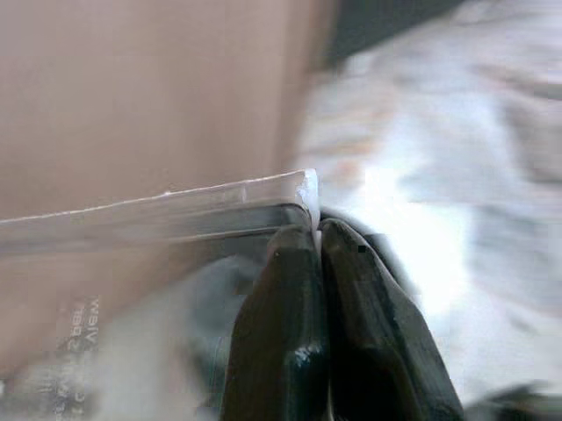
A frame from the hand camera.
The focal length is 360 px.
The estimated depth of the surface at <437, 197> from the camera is 824 millimetres.
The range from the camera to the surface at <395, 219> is 798 millimetres.
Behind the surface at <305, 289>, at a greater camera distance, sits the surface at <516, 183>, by 793 millimetres.
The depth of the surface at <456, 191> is 834 millimetres.
